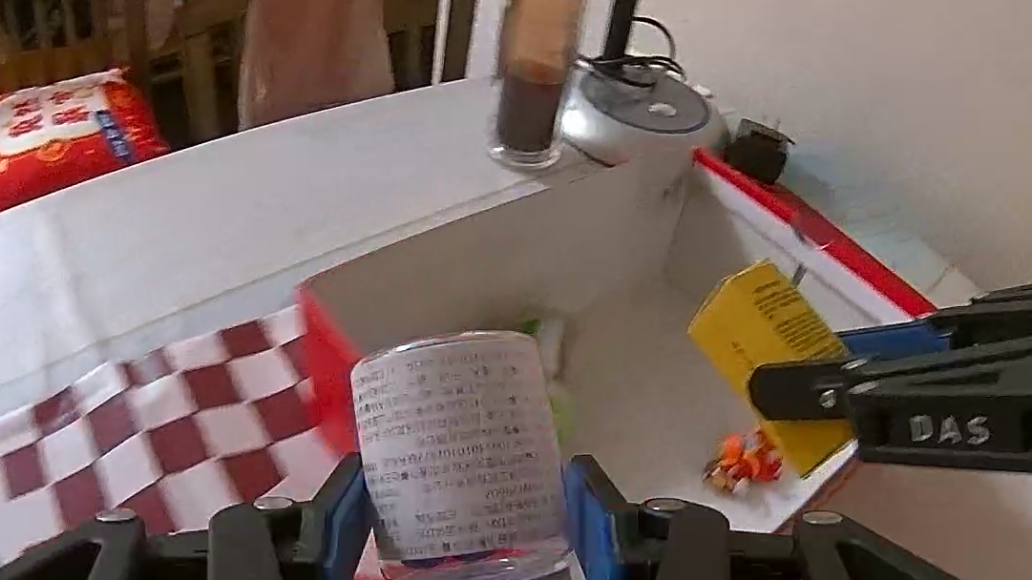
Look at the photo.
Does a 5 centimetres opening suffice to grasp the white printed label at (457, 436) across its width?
Yes.
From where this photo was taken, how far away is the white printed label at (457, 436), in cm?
12.9
